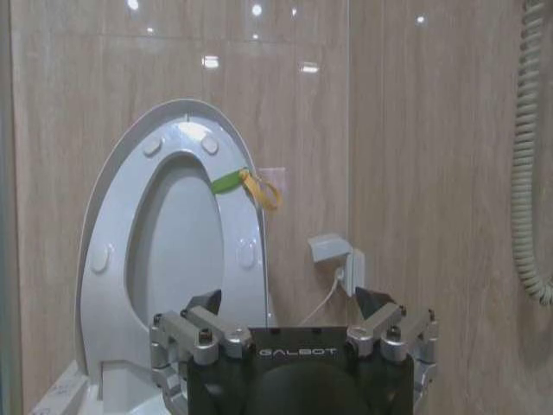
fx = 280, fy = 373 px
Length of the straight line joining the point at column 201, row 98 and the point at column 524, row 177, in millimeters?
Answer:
~838 millimeters
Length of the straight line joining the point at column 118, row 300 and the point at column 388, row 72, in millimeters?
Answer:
~708 millimeters
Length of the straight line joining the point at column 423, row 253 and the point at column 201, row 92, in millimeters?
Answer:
~741 millimeters
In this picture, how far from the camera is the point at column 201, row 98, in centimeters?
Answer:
Somewhere near 91 centimeters.
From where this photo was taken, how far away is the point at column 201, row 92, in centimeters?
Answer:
It's 91 centimeters away.
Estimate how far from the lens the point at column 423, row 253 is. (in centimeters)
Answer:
53 centimeters, roughly.
